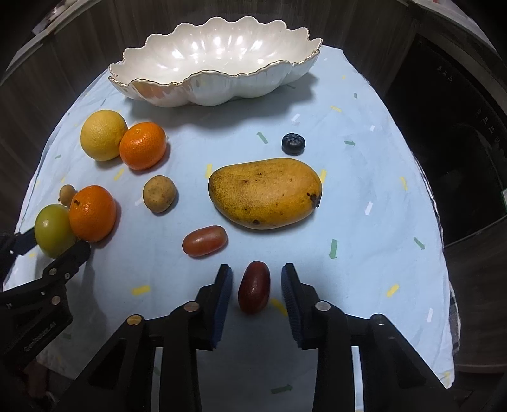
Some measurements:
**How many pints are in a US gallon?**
There are eight pints in a US gallon.

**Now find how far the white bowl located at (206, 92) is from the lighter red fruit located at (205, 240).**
Estimated: 124 mm.

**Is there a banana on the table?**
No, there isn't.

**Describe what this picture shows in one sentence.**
Black gripper fingers reach toward an assortment of fruit spread on a light blue cloth, with a scalloped white bowl at the far side.

